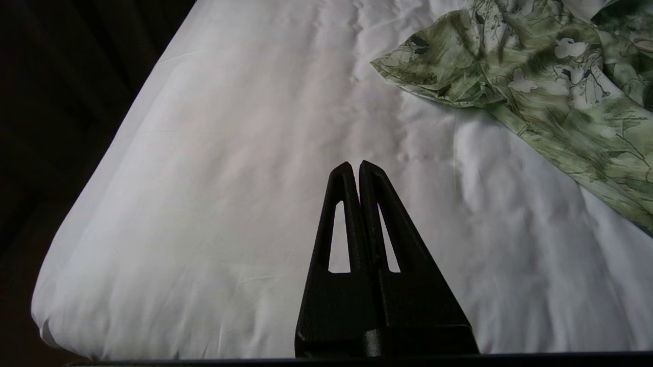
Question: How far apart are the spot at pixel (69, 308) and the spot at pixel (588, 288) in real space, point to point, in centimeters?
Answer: Somewhere around 45.0 centimetres.

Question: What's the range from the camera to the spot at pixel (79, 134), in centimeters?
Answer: The spot at pixel (79, 134) sits about 108.4 centimetres away.

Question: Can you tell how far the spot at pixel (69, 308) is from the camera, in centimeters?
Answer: Approximately 27.8 centimetres.

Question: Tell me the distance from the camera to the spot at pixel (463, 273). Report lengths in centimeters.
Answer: It's roughly 30.0 centimetres from the lens.

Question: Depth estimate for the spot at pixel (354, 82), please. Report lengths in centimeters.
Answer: About 43.5 centimetres from the camera.

